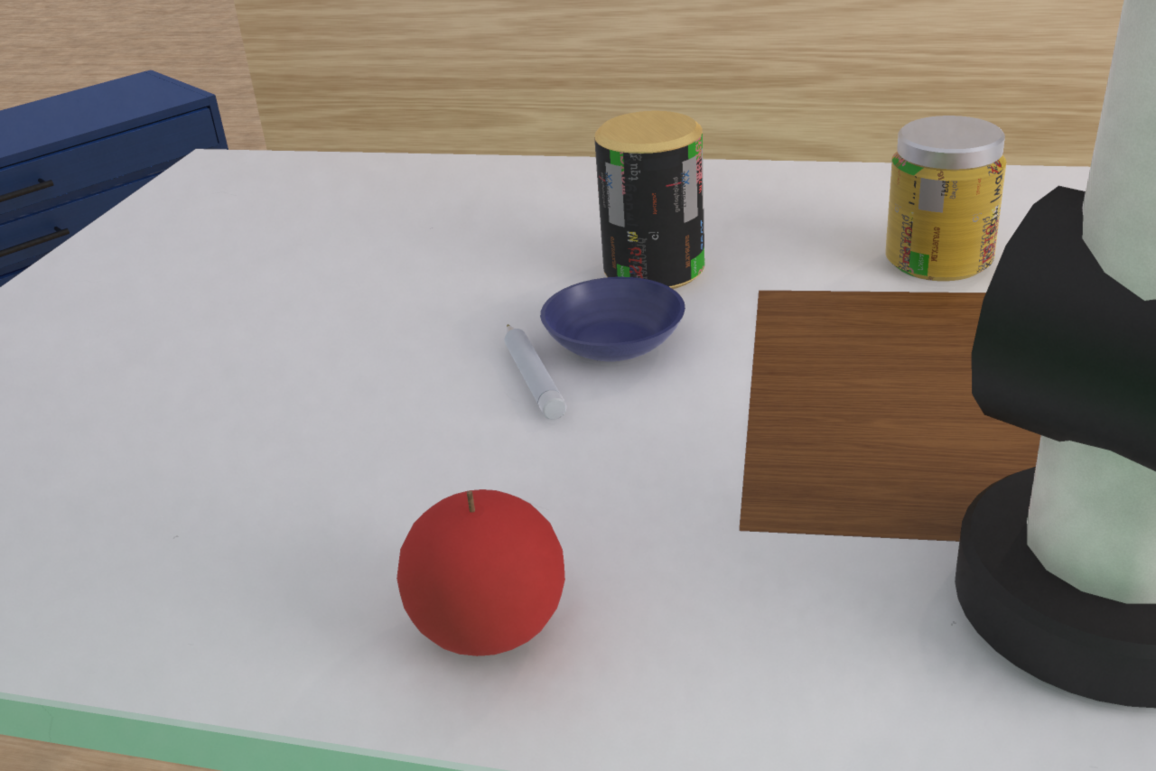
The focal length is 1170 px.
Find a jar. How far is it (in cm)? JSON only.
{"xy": [946, 197], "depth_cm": 77.4}
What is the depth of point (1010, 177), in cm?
95.7
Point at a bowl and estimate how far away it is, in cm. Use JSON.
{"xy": [612, 317], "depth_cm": 79.1}
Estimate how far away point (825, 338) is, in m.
0.76
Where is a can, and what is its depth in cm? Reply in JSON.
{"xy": [651, 197], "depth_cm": 78.8}
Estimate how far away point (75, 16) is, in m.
4.96
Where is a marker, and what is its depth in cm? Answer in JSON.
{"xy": [535, 374], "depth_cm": 71.7}
